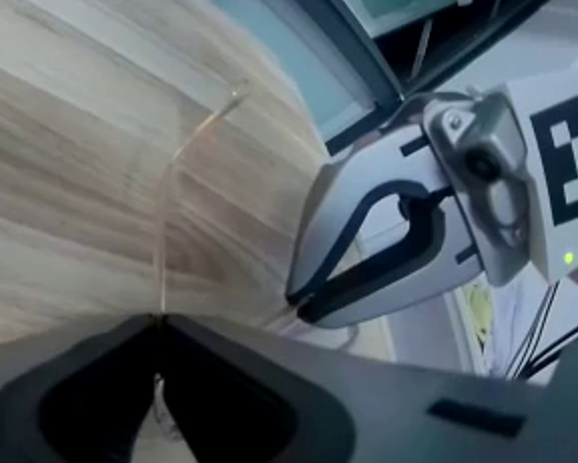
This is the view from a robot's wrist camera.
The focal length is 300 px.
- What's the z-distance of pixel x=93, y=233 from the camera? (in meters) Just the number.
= 0.110
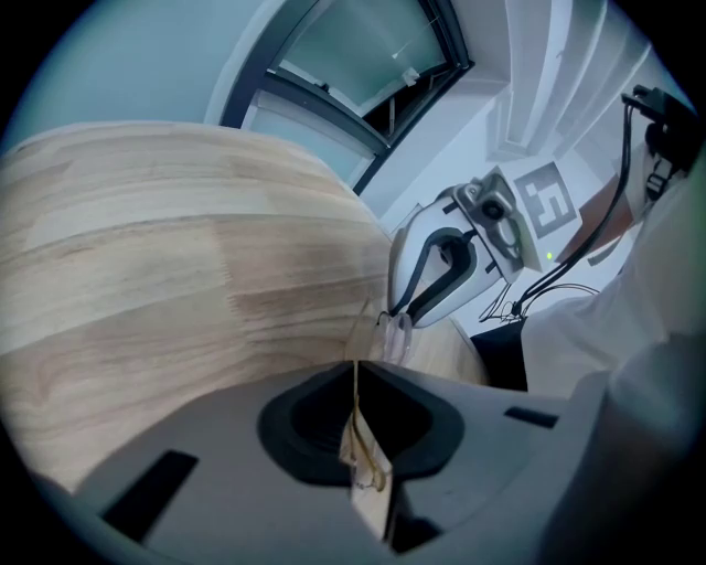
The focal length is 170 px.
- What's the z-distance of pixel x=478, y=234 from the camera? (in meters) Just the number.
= 0.123
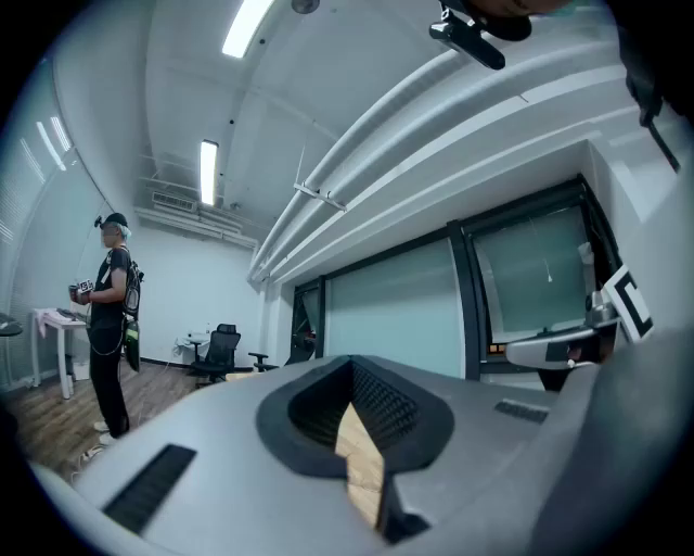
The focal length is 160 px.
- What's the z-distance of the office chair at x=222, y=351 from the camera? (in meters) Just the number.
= 1.957
